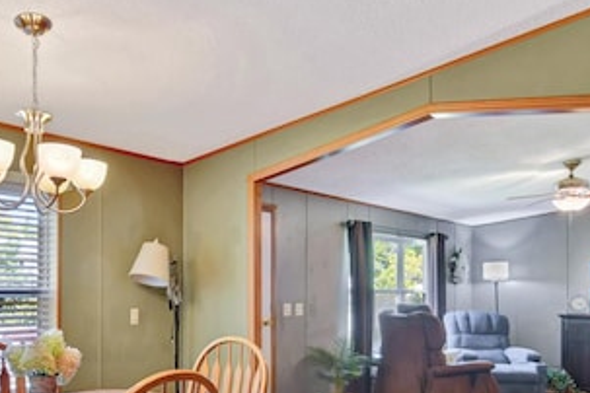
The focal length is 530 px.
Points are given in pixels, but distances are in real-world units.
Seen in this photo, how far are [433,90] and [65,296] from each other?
2.58m

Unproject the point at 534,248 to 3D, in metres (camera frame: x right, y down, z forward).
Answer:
(3.20, 0.79, 7.95)

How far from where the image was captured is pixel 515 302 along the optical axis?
7983 mm

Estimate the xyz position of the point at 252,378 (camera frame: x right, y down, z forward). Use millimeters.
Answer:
(-237, 984, 2749)

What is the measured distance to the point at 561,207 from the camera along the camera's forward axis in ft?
18.3

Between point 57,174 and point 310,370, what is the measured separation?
3.83 metres

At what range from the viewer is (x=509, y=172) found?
17.8ft

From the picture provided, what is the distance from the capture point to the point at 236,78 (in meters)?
2.91

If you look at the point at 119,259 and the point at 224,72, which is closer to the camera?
the point at 224,72

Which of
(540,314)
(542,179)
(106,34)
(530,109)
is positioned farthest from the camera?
(540,314)

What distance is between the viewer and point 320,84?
308cm

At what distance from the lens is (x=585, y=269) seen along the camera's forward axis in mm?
7510

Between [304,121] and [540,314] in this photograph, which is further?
[540,314]

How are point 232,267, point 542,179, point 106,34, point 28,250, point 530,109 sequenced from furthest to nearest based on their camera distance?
1. point 542,179
2. point 232,267
3. point 28,250
4. point 530,109
5. point 106,34

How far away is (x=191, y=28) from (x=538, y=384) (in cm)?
595

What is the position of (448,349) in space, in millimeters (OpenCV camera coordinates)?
(1924, 2008, 7049)

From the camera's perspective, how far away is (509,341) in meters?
7.65

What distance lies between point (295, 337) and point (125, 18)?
3612mm

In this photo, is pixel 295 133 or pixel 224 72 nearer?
pixel 224 72

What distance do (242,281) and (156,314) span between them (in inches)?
31.7

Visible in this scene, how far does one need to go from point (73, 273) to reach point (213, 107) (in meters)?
1.48

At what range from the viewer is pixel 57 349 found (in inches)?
75.7

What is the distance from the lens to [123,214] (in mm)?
3852
